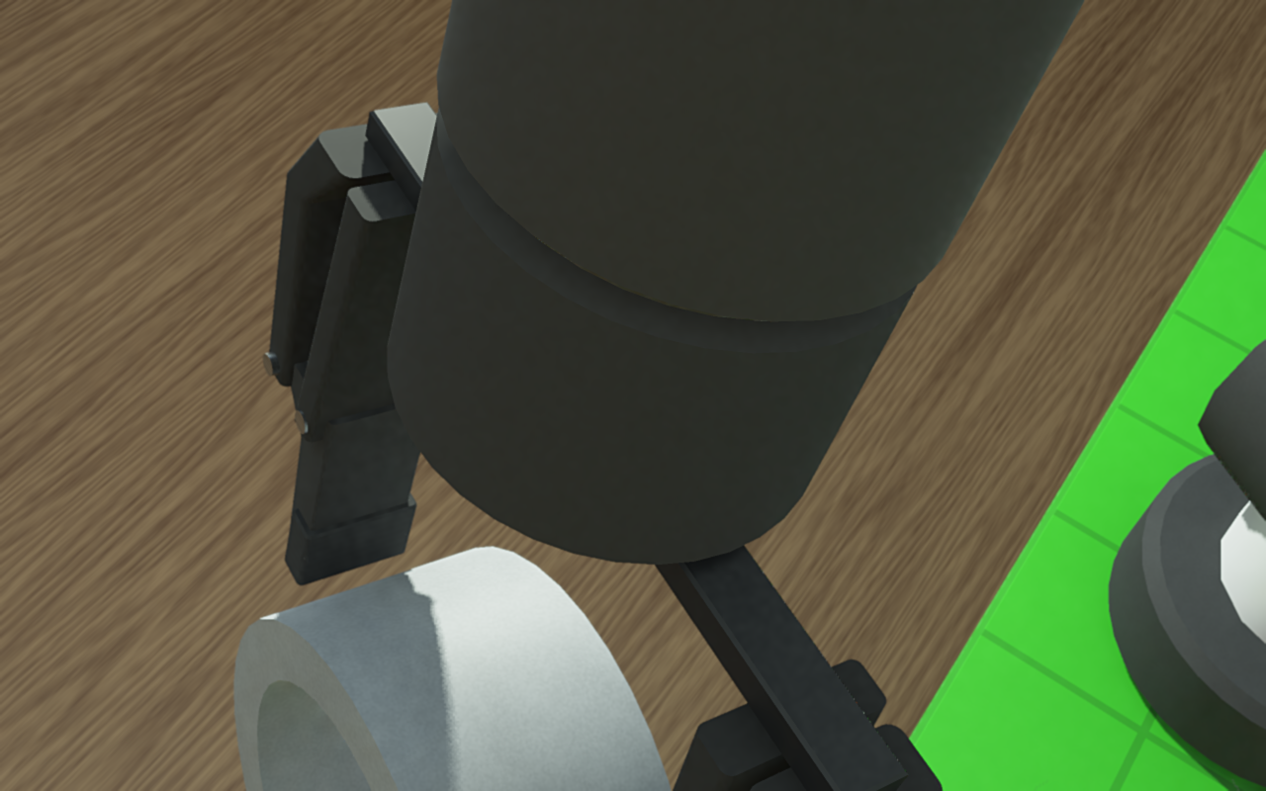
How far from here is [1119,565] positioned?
0.494m

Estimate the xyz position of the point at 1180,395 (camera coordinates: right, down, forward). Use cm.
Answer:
(19.6, 0.0, 55.7)

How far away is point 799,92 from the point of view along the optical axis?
14.4cm

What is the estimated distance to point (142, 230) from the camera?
1.475 meters

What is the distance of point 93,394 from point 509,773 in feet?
3.864

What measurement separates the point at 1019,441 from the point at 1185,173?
1.536 feet

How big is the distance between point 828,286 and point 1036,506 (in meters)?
1.316

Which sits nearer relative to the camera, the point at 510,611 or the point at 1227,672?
the point at 510,611

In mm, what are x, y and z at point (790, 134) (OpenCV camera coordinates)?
(15, -25, 147)

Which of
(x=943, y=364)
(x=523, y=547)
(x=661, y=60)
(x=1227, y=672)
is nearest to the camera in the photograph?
(x=661, y=60)

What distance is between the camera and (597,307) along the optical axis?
16.9cm

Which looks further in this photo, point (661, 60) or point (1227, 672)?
point (1227, 672)

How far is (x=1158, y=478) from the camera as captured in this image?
20.97 inches

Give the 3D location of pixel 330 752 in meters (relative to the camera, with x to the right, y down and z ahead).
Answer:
(-0.066, 0.078, 0.338)

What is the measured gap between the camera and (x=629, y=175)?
155 mm

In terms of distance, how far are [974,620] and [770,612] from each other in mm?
1187

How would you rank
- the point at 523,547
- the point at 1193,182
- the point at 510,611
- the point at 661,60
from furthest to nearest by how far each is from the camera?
the point at 1193,182 → the point at 523,547 → the point at 510,611 → the point at 661,60

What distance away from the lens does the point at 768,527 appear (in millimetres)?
207

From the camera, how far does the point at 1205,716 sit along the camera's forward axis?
1.495 ft

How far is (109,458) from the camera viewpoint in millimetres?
1320

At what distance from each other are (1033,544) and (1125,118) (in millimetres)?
1393

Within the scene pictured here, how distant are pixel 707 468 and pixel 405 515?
0.471ft
